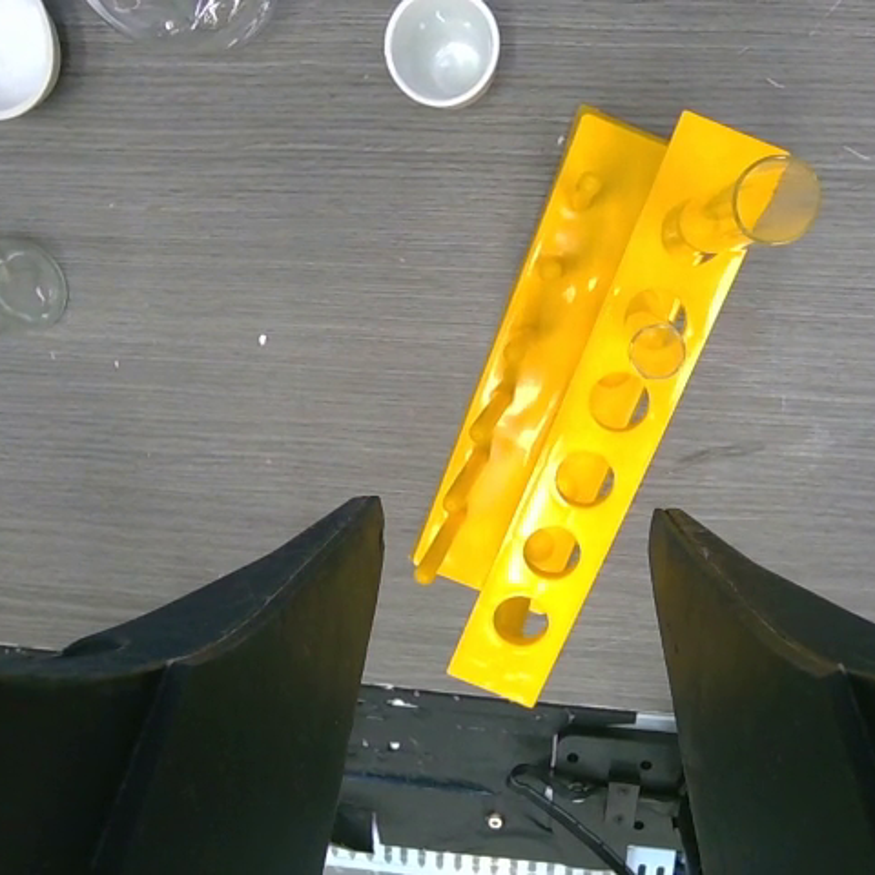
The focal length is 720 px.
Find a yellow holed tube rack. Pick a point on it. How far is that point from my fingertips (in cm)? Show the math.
Where the fingertips would meet: at (512, 523), depth ≈ 14.9 cm
Yellow holed tube rack: at (651, 223), depth ≈ 24.3 cm
Forward = object depth − fingertip depth = 24.3 − 14.9 = 9.4 cm
Right of the fingertips ≈ 4.6 cm
Down from the fingertips ≈ -9.1 cm
Distance = √(forward² + right² + down²) = √(9.4² + 4.6² + (-9.1)²) = 13.9 cm
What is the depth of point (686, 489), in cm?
35.6
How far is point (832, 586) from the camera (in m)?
0.362
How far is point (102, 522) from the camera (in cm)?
38.7
